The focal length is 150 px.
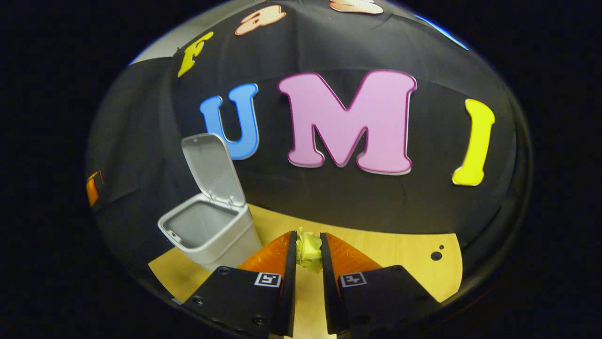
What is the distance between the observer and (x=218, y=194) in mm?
349

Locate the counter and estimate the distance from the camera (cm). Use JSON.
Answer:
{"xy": [400, 259], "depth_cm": 34.9}

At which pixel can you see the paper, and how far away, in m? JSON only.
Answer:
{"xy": [309, 250], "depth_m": 0.113}

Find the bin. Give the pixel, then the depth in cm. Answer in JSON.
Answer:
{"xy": [209, 230], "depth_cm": 39.8}

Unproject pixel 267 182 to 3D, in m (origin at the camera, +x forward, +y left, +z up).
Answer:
(0.576, 0.138, -0.040)

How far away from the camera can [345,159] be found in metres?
0.390

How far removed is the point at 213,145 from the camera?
10.40 inches

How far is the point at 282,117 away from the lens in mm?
405

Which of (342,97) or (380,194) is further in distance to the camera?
(380,194)

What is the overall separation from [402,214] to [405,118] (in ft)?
1.091

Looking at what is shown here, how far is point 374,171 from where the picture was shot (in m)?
0.370

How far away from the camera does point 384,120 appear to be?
294 mm

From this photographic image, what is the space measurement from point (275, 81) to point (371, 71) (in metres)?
0.263

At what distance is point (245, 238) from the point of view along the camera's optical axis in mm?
284

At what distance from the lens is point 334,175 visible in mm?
432

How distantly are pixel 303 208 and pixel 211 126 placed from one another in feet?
1.726

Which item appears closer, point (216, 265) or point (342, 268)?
point (342, 268)

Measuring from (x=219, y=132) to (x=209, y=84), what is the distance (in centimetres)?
24.4

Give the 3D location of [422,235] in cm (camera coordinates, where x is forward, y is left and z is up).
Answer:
(41.3, -48.0, -28.1)

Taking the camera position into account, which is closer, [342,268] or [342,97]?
[342,268]
